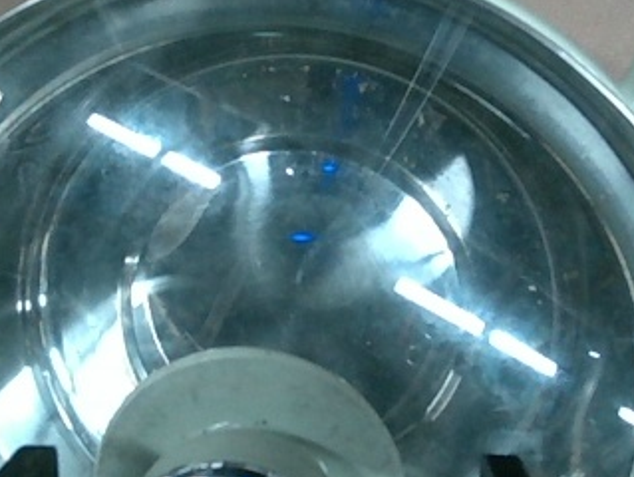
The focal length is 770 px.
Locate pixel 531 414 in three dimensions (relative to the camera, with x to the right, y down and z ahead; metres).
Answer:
(0.072, 0.059, 0.262)

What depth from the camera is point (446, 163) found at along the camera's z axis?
0.246 m

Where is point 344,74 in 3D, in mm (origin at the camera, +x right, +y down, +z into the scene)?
(8, -46, 213)

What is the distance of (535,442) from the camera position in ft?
0.841

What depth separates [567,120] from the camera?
18.3 centimetres

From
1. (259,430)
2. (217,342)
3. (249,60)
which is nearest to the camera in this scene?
(259,430)

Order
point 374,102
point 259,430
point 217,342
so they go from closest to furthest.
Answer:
point 259,430 < point 374,102 < point 217,342

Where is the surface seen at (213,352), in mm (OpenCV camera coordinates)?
(-22, 24, 164)

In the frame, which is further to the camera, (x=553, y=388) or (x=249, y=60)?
(x=553, y=388)

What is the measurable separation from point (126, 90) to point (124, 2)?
0.034 metres

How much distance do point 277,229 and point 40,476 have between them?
0.457 feet

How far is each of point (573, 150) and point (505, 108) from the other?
19mm

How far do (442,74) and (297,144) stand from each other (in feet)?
0.242

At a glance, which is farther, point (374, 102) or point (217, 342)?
point (217, 342)

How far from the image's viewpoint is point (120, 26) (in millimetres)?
180

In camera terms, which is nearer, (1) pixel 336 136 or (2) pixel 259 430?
(2) pixel 259 430

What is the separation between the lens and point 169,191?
0.820 ft

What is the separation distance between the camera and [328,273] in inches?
10.90

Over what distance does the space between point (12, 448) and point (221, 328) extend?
0.078m

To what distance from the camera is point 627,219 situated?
18.8 centimetres

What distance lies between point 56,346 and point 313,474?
12.5 cm

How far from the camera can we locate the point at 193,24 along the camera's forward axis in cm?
18.2

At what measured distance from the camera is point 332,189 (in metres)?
0.266
